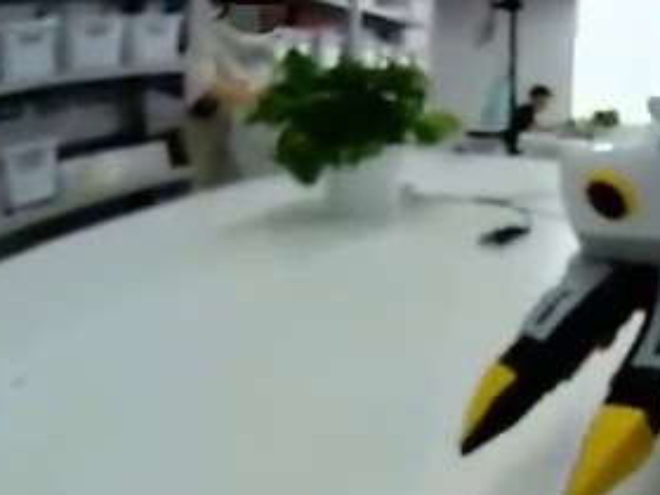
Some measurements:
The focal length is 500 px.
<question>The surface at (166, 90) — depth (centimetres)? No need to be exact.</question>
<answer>The depth is 282 centimetres.</answer>
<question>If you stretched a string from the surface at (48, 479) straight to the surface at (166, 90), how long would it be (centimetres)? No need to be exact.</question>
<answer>290 centimetres or so.</answer>
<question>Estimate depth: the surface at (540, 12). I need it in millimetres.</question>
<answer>That's 4614 millimetres.</answer>
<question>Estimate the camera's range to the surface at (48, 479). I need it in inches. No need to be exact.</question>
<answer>About 10 inches.</answer>
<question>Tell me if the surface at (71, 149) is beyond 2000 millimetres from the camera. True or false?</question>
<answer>True.</answer>
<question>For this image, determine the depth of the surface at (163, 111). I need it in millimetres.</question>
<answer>Maybe 2854 millimetres.</answer>
